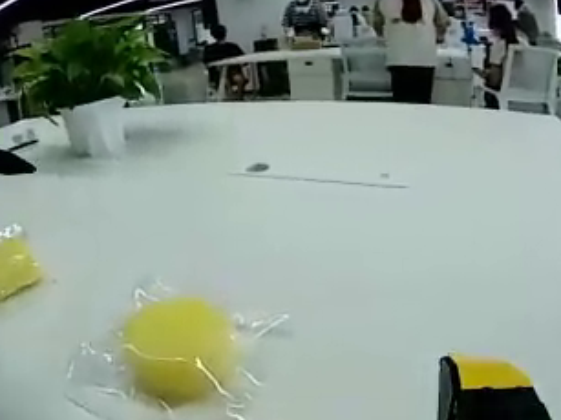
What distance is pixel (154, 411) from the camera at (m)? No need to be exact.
roughly 0.23 m
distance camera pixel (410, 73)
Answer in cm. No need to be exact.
roughly 252 cm
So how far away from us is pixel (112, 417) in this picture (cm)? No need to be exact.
roughly 23 cm
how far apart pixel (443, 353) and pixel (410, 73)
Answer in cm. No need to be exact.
roughly 262 cm
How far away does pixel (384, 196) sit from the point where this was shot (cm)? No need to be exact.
roughly 52 cm
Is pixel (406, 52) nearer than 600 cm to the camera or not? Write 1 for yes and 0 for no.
1
